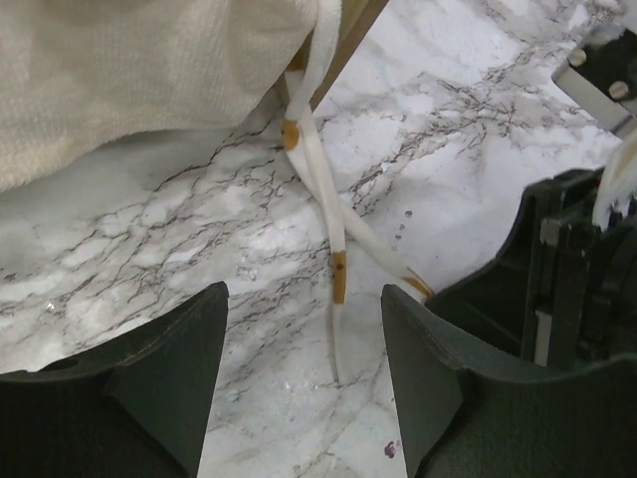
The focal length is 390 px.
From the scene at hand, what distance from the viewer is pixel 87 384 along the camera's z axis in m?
0.060

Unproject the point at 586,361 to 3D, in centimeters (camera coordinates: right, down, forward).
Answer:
(10.8, 4.8, 15.7)

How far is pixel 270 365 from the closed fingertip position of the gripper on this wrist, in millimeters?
96

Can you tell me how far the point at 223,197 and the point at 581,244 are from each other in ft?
0.596

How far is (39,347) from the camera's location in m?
0.190

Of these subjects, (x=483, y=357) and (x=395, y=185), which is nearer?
(x=483, y=357)

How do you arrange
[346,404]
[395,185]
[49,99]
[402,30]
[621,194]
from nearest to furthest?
[49,99] < [621,194] < [346,404] < [395,185] < [402,30]

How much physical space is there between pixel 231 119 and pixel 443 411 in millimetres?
143

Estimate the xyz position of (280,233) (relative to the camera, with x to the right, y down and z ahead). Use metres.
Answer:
(-0.026, -0.006, 0.242)

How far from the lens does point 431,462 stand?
0.276ft

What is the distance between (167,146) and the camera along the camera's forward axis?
0.746 ft

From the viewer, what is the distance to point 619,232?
15.0 centimetres

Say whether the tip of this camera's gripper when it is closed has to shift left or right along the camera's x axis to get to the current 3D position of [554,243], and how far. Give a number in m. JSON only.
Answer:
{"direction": "right", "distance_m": 0.096}

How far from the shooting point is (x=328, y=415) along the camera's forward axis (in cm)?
23.3

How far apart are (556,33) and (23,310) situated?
18.78 inches

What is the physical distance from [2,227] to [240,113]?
0.136m

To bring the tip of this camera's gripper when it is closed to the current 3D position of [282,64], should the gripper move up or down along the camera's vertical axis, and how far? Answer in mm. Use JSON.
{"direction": "up", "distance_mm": 91}

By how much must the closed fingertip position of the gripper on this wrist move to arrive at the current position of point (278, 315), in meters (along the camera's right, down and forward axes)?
(-0.019, 0.024, 0.084)

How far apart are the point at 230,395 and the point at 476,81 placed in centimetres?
30.4

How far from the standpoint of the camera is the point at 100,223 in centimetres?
20.8

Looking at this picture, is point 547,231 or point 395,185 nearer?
point 547,231

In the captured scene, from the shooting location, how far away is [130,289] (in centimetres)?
20.8

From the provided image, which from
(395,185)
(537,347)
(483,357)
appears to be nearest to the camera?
(483,357)

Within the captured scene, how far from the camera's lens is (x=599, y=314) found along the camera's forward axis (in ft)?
0.486

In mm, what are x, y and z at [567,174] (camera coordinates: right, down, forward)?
(112, -31, 176)

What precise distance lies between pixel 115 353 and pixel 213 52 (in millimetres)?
95
